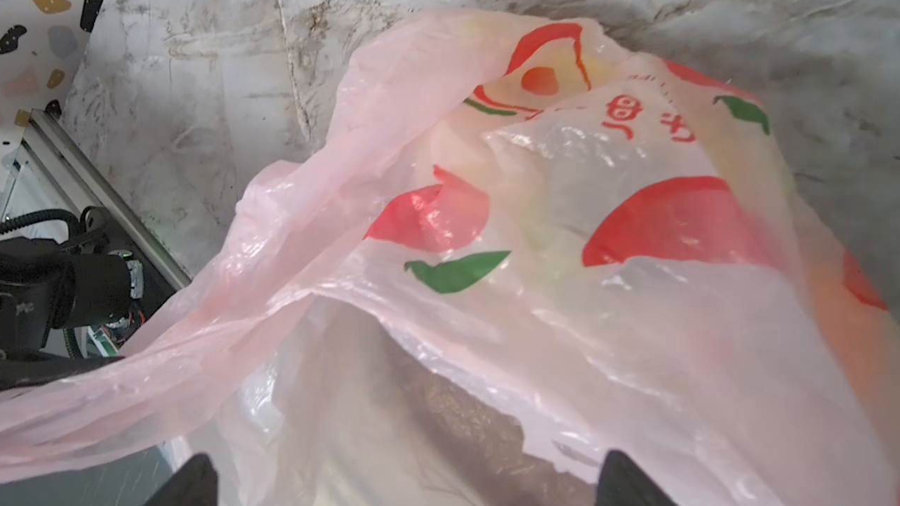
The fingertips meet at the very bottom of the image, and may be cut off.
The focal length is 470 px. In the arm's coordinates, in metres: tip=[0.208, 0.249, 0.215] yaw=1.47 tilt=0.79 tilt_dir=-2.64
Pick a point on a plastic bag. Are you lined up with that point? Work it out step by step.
Plastic bag: at (542, 274)
Where the gripper would land if lowered straight down: (504, 414)
Error right in the picture ≈ 0.012 m
Error up in the picture ≈ 0.039 m
Picture right, in the arm's axes = (cos(yaw), sin(yaw)) = (cos(1.47), sin(1.47)) = (0.101, 0.995)
Picture up, in the arm's axes = (-sin(yaw), cos(yaw)) = (-0.995, 0.101)
Move = error right × picture right + error up × picture up = 0.012 × (0.101, 0.995) + 0.039 × (-0.995, 0.101) = (-0.038, 0.016) m
Goal = tip + move = (0.208, 0.249) + (-0.038, 0.016) = (0.170, 0.265) m
Length of the move = √((-0.038)² + 0.016²) = 0.041 m
Lined up (within 0.02 m)? 0.041 ≥ 0.02, so no
